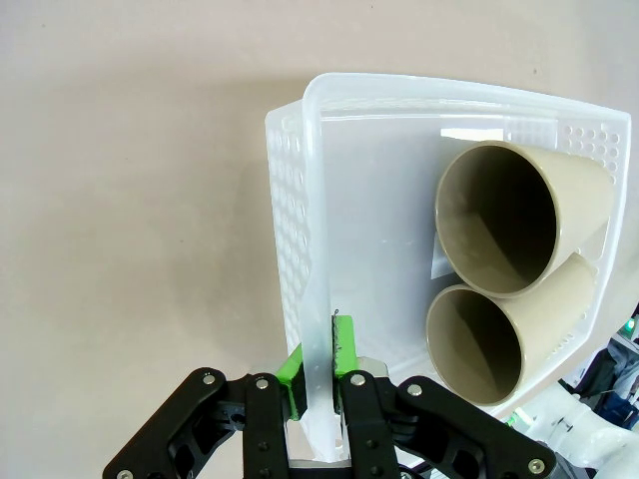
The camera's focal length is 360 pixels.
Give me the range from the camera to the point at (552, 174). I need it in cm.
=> Around 15.5 cm.
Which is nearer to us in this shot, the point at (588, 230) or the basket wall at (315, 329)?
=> Should be the basket wall at (315, 329).
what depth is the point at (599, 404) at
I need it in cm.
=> Approximately 187.8 cm.
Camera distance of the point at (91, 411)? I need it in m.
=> Approximately 0.197 m.
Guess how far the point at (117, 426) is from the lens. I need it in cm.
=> The camera is 20.7 cm from the point at (117, 426).
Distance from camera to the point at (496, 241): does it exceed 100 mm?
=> yes
